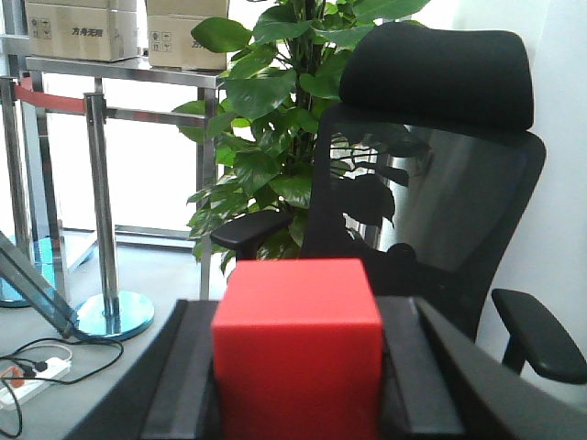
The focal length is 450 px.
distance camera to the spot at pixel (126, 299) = 1.8 m
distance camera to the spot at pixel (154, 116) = 1.5 m
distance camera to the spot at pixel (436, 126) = 1.0 m
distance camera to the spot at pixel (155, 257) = 2.3 m
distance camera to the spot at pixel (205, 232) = 1.4 m
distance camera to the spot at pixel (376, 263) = 1.1 m
